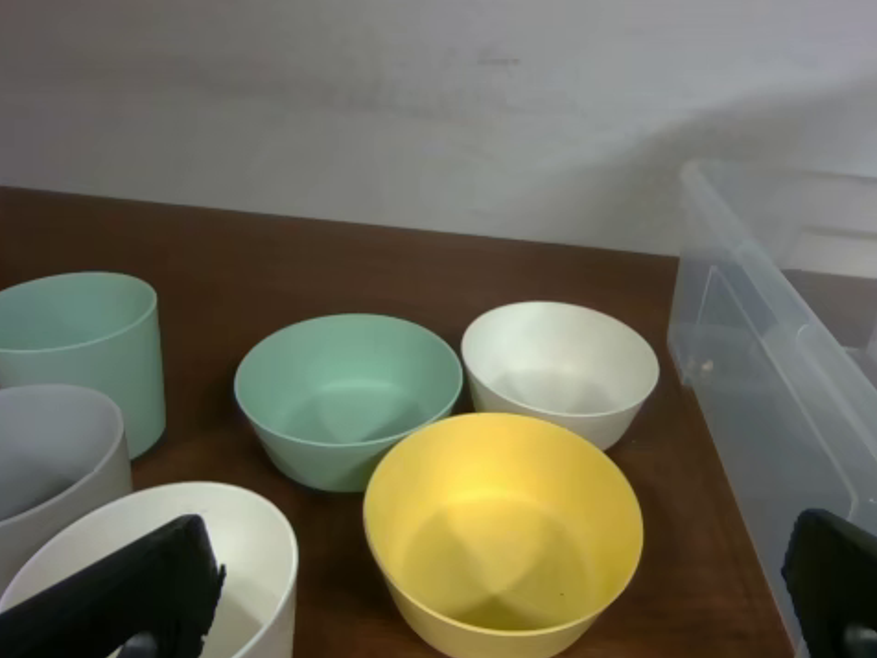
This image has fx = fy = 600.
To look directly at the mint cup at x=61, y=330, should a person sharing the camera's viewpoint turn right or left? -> Left
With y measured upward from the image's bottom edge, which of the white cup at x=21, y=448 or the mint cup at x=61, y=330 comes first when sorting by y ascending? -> The white cup
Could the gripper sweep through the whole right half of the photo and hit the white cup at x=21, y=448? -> No
